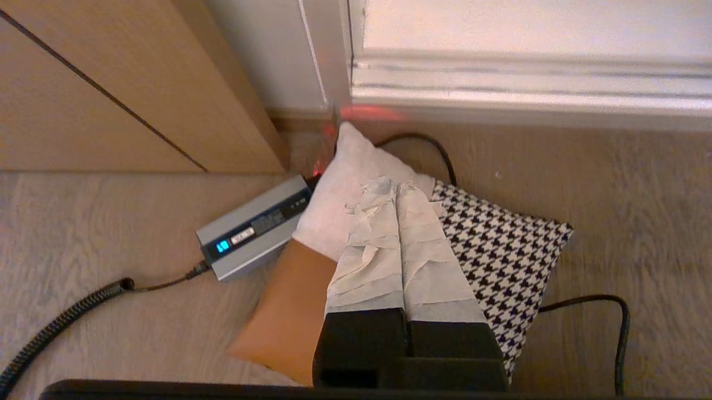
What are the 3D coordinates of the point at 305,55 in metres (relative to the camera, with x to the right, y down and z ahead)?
(-0.073, -0.216, 0.522)

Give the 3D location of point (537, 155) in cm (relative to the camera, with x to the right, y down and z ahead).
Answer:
(35.1, -9.7, 69.8)

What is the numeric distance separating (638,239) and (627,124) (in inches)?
8.78

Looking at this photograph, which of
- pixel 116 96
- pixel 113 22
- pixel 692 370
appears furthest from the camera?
pixel 692 370

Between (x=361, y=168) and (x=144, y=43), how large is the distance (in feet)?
1.076

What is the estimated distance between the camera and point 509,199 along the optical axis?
0.679 m

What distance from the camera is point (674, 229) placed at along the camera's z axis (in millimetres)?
655

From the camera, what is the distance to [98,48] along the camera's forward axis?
1.138 feet

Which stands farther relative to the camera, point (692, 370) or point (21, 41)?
point (692, 370)

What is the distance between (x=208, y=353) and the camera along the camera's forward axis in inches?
25.06

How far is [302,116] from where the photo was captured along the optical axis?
68.1 cm

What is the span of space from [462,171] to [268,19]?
43.1 cm

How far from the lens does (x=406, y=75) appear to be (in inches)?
26.51

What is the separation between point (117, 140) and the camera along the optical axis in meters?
0.559

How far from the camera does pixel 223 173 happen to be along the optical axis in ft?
2.315

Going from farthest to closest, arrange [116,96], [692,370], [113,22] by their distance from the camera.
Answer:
[692,370] → [116,96] → [113,22]

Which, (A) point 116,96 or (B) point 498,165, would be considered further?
(B) point 498,165

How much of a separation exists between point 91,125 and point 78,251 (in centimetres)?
31.6

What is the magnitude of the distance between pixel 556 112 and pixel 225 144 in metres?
0.596

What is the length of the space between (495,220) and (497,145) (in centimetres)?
20.5

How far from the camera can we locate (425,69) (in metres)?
0.676

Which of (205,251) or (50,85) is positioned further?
(205,251)

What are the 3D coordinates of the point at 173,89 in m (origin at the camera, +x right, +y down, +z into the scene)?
(-0.207, -0.132, 0.411)
